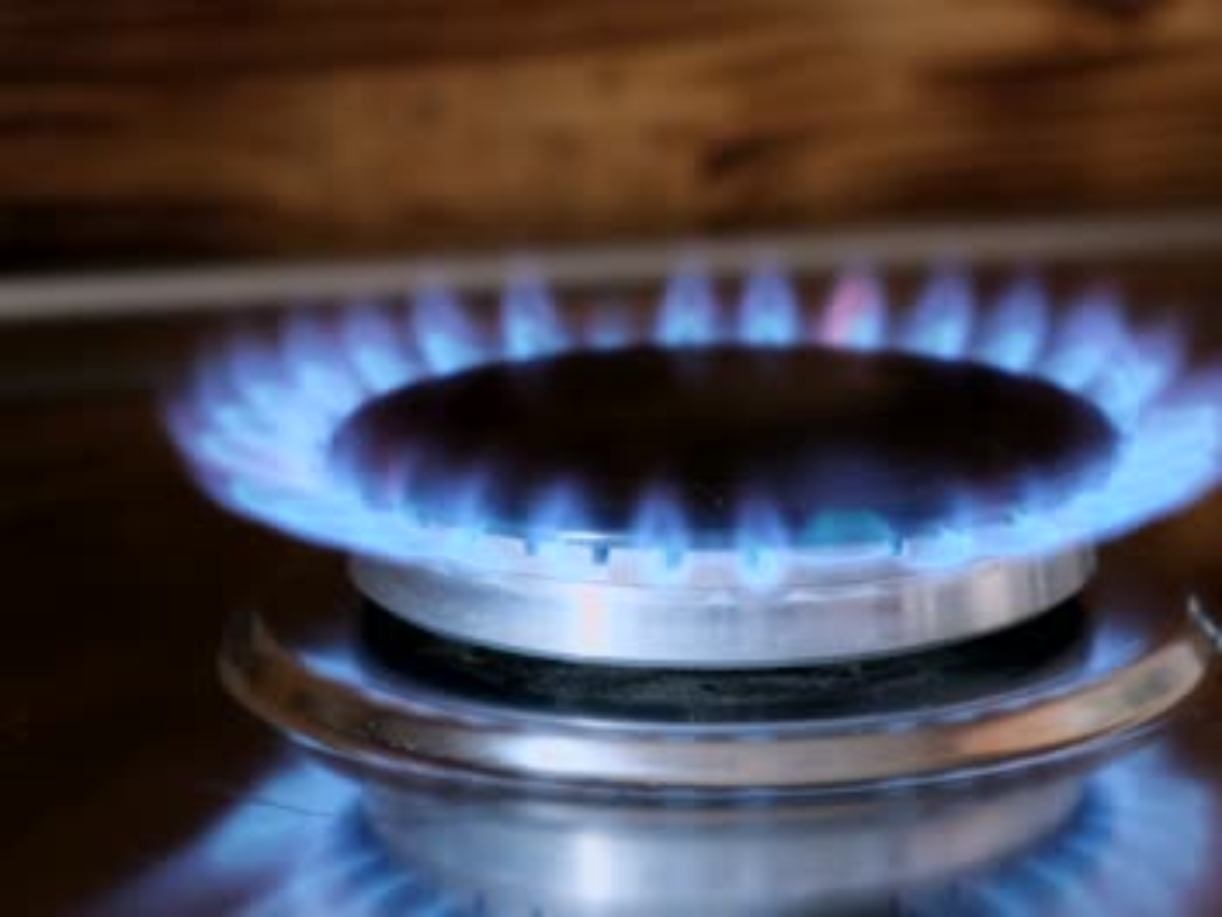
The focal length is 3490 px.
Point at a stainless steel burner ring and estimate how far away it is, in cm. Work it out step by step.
Position in the image: (696, 755)
Edge pixels: (230, 686), (1168, 713)
Span in pixels = sqrt((1168 - 230)**2 + (713 - 686)**2) = 938 px
Real span ~ 11.3 cm
Depth = focal length * real span / span in pixels = 3490 * 11.3 / 938 = 42.0 cm
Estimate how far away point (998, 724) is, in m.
0.420
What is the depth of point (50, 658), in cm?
46.8
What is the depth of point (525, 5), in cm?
62.6
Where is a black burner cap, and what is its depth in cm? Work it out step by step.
Position in the image: (723, 442)
Edge pixels: (335, 442), (1112, 435)
Span in pixels = sqrt((1112 - 335)**2 + (442 - 435)**2) = 777 px
Real span ~ 9.8 cm
Depth = focal length * real span / span in pixels = 3490 * 9.8 / 777 = 44.0 cm
